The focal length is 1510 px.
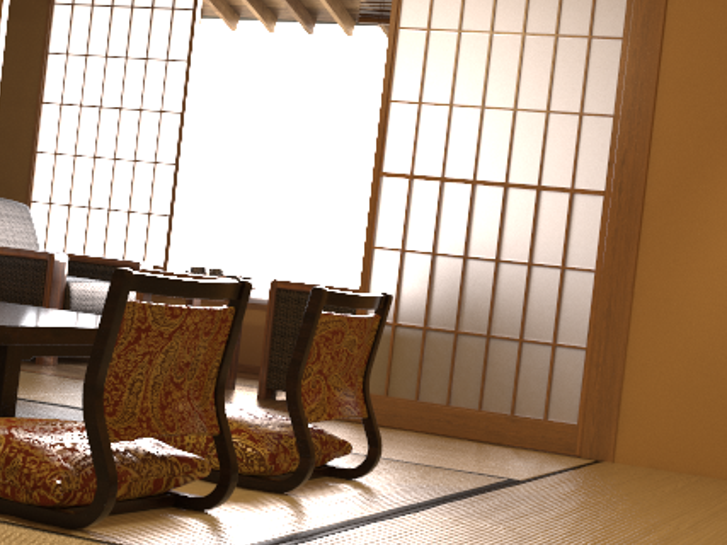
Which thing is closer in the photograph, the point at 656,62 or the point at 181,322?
the point at 181,322

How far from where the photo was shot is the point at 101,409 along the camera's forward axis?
3.11 meters

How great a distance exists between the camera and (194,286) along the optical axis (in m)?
3.26

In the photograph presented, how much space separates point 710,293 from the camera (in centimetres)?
549

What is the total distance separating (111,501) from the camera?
3.08m

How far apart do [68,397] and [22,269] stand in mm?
1544

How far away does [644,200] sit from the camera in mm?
5604

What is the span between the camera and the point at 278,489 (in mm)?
3903

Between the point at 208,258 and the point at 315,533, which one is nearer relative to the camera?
the point at 315,533

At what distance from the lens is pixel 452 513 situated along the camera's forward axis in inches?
154

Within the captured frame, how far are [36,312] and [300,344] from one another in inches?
46.7

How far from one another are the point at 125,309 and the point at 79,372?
3924mm

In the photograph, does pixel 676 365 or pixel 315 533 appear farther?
pixel 676 365

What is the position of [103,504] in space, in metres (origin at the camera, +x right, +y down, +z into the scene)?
(-0.53, 0.47, 3.07)

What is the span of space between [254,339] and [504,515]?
14.0ft

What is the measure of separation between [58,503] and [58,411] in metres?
2.15

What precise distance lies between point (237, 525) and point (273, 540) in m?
0.18

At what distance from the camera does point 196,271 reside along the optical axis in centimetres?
734

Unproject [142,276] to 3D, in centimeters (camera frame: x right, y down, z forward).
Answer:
(-46, 1, 313)

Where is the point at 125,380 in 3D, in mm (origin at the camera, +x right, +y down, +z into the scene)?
(-499, 227, 3176)

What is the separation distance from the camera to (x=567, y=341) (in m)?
8.64

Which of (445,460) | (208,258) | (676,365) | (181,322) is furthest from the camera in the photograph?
(208,258)

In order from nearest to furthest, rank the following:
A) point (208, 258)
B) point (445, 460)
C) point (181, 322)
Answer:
point (181, 322) < point (445, 460) < point (208, 258)
